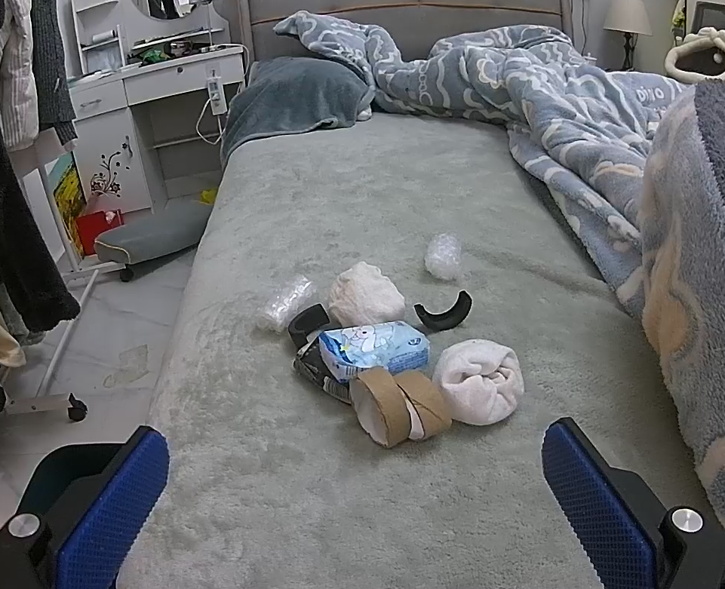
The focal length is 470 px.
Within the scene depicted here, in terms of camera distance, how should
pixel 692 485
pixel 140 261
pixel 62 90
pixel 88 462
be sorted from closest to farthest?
pixel 692 485
pixel 88 462
pixel 62 90
pixel 140 261

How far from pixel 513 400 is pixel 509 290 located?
0.566 ft

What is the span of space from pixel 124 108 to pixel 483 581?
1885mm

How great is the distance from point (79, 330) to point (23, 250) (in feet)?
2.070

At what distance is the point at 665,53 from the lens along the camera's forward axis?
2.011 meters

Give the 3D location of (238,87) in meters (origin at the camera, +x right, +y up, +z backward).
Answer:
(-0.484, 0.808, -1.639)

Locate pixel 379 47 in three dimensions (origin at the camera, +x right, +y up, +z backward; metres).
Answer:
(0.060, 0.809, -1.365)

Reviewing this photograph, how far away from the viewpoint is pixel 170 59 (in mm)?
1577

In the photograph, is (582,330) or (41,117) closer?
(582,330)

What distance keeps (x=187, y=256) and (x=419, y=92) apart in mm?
949

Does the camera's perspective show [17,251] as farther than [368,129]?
No

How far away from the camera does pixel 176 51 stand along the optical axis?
159.4cm

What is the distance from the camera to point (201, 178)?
6.401ft

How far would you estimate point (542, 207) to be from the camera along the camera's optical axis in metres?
0.631

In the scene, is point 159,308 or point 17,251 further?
point 159,308

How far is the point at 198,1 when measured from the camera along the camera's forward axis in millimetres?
1505

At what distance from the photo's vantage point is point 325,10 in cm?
162.2

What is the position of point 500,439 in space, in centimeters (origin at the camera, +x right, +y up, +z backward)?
(9.4, -9.8, -29.5)

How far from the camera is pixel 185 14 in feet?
5.365

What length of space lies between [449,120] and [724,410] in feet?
3.537

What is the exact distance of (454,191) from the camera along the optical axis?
2.290 feet

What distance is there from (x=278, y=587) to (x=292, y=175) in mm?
720

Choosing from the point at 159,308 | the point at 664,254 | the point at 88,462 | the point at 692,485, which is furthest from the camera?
the point at 159,308
